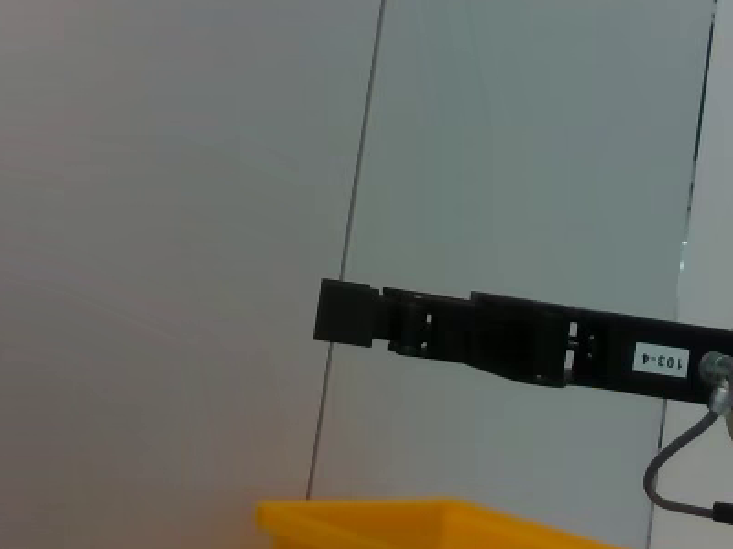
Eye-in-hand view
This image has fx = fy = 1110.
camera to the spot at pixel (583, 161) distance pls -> The spot at pixel (583, 161) lies at roughly 784 mm from the camera.
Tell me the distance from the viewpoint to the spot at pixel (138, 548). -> The camera sees the spot at pixel (138, 548) at a depth of 522 mm.
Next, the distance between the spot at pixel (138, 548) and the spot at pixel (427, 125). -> The direct distance between the spot at pixel (138, 548) and the spot at pixel (427, 125) works out to 285 mm.
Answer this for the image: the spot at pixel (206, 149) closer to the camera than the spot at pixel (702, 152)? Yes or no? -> yes
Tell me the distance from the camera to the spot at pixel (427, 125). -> The scene depth at the spot at pixel (427, 125) is 651 mm.
